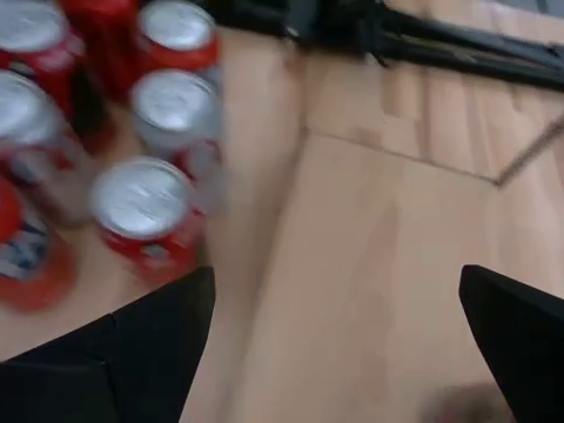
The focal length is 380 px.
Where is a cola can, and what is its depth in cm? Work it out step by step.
Position in the image: (176, 107)
Opposite edges: (144, 143), (221, 140)
Size in pixels = sqrt((221 - 144)**2 + (143 - 140)**2) = 77 px
Actual size ~ 5.3 cm
Distance = focal length * actual size / size in pixels = 380 * 5.3 / 77 = 26.2 cm
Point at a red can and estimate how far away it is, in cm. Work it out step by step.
Position in the image: (180, 40)
Opposite edges: (140, 44), (219, 44)
Size in pixels = 219 - 140 = 79 px
Actual size ~ 6.1 cm
Distance = focal length * actual size / size in pixels = 380 * 6.1 / 79 = 29.3 cm
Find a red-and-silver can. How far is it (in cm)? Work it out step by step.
Position in the image: (150, 223)
Opposite edges: (102, 239), (192, 204)
Size in pixels = sqrt((192 - 102)**2 + (239 - 204)**2) = 97 px
Actual size ~ 5.5 cm
Distance = focal length * actual size / size in pixels = 380 * 5.5 / 97 = 21.5 cm
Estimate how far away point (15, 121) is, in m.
0.238
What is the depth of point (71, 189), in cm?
29.7
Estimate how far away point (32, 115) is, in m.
0.244
